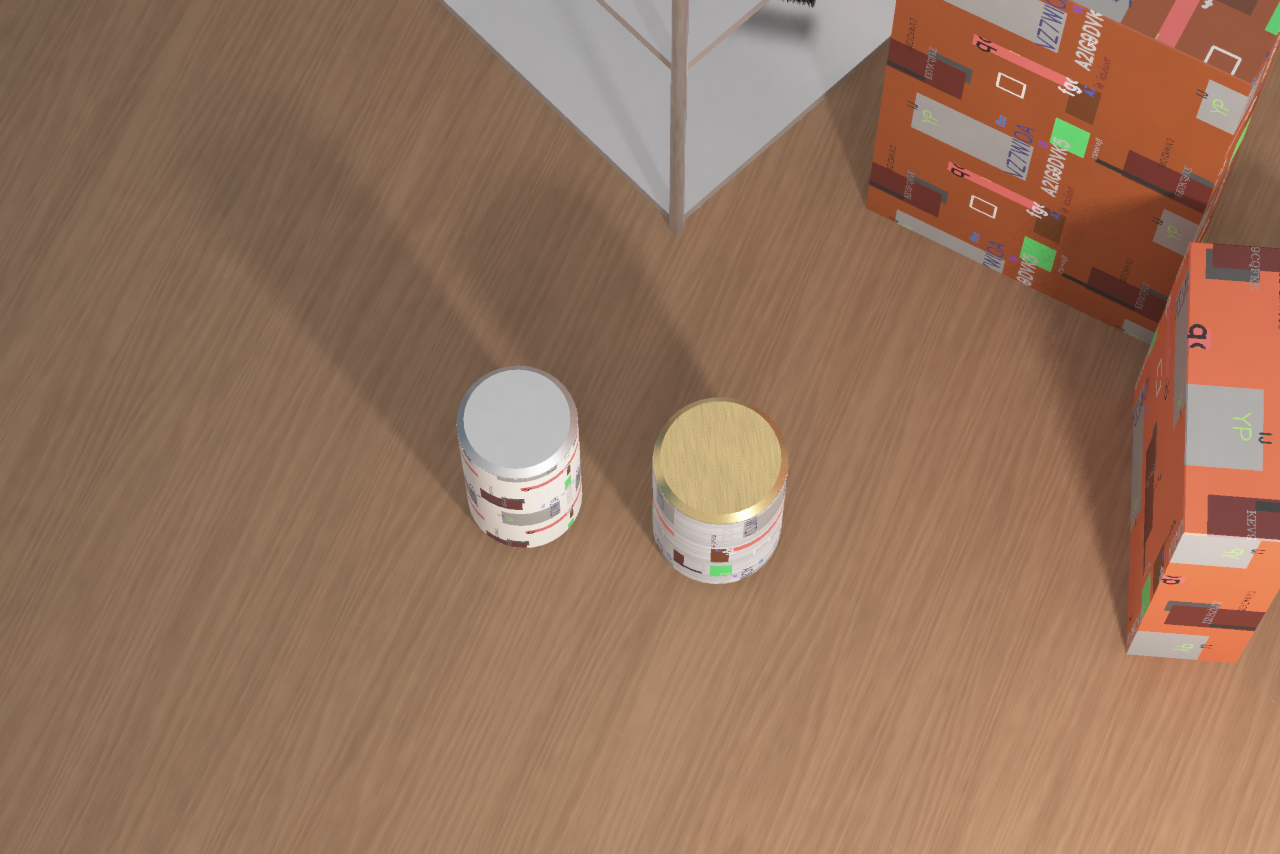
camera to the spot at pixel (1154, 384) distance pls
about 1.75 m

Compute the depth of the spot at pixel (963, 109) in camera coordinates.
about 1.72 m

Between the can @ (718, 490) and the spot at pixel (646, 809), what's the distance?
about 0.19 m

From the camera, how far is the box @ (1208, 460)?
about 1.61 m

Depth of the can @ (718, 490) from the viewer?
about 1.70 m

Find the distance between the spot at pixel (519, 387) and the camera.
about 1.71 m

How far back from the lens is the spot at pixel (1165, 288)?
about 1.78 m

